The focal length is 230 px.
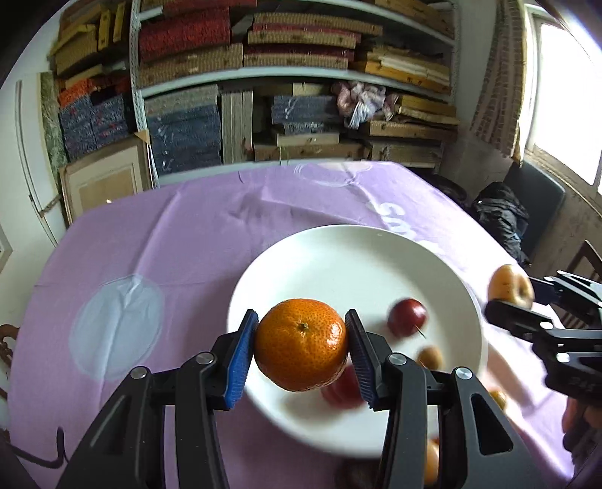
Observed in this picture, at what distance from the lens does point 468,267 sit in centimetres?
29.6

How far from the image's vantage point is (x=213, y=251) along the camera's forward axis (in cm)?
30.3

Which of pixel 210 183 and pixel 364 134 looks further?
pixel 364 134

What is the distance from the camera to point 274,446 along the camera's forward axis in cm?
13.6

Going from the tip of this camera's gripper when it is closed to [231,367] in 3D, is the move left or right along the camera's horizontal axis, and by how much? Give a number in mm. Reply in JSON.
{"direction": "left", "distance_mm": 25}

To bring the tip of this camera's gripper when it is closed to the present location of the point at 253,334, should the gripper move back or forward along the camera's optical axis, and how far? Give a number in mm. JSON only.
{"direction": "back", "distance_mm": 26}

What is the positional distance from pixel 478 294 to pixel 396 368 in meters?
0.280

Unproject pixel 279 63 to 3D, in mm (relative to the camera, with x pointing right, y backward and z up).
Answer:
(-107, -826, 927)

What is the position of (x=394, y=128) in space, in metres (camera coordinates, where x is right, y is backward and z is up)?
(0.516, -1.070, 0.703)

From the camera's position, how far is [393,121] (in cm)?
106.9

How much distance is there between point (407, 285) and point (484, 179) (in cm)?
144.4

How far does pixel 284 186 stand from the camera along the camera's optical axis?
0.454 m

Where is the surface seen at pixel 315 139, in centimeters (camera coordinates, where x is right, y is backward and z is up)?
(7.4, -114.9, 63.3)

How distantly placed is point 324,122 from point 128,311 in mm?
1232

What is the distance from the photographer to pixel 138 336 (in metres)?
0.197

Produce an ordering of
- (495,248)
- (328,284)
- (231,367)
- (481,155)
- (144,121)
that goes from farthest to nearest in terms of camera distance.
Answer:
(481,155), (144,121), (495,248), (328,284), (231,367)

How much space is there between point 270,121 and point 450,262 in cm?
115.9

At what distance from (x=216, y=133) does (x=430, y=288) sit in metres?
1.191

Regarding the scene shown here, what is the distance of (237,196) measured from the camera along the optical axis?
0.418 meters

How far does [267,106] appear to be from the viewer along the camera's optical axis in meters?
1.045

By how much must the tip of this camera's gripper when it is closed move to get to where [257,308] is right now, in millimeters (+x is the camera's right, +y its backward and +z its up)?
(-42, -84, -16)

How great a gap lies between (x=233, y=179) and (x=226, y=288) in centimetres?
31.0

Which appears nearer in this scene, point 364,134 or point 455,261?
point 455,261

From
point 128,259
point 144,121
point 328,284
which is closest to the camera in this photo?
point 328,284

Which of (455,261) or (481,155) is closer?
(455,261)

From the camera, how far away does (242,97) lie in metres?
0.946

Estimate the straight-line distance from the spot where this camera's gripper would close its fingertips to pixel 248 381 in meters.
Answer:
0.073
